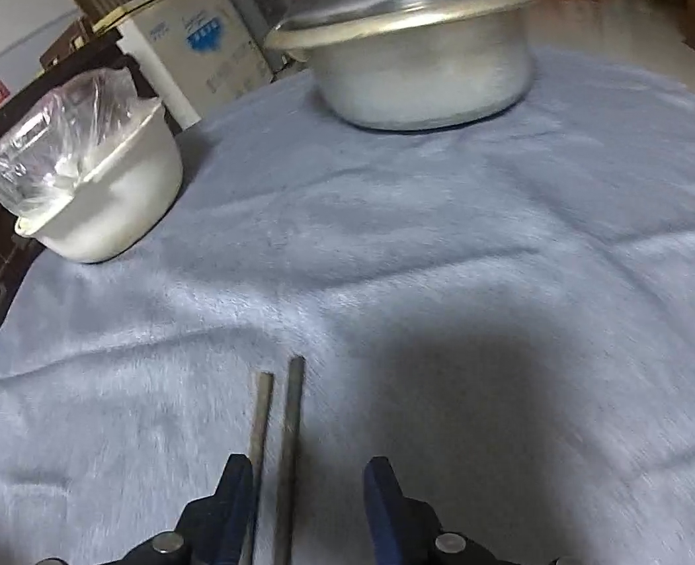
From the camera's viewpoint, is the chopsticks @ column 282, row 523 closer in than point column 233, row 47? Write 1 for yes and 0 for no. 1
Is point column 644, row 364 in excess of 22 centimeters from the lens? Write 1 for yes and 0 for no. 0
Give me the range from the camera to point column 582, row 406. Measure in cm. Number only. 13.1
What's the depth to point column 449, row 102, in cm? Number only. 25.6
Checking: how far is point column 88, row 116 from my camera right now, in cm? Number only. 25.3
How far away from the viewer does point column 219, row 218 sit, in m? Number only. 0.293
